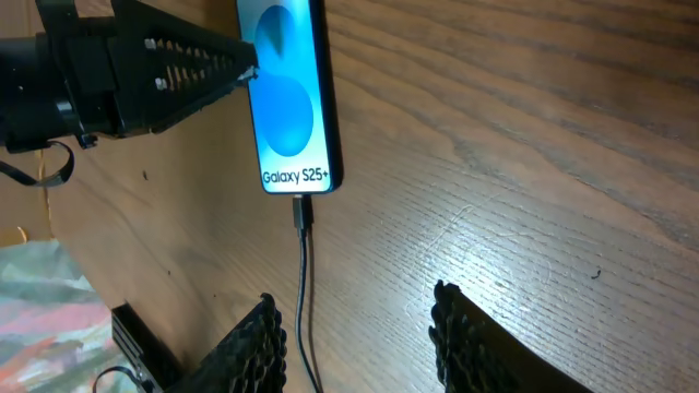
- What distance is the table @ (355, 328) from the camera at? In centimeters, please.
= 25.5
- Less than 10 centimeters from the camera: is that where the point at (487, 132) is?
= Nope
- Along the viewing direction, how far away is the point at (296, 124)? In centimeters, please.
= 24.3
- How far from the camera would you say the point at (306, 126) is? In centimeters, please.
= 23.8
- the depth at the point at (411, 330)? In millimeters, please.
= 226
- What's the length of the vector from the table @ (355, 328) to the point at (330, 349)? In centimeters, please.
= 3.7
